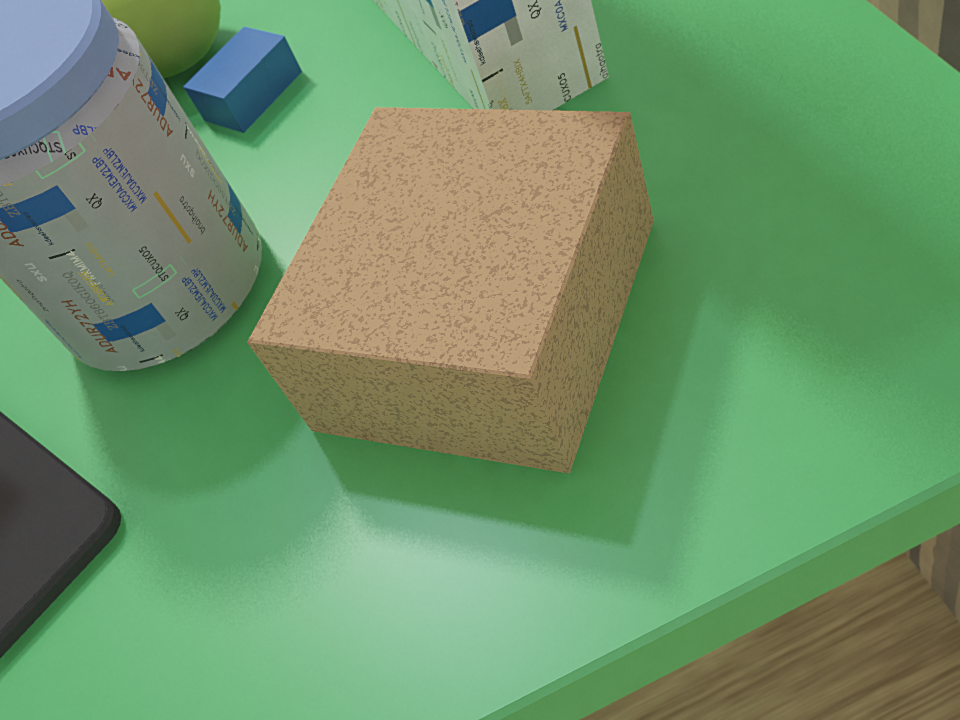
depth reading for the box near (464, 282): 33 cm
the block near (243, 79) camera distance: 49 cm
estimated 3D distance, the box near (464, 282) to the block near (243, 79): 21 cm
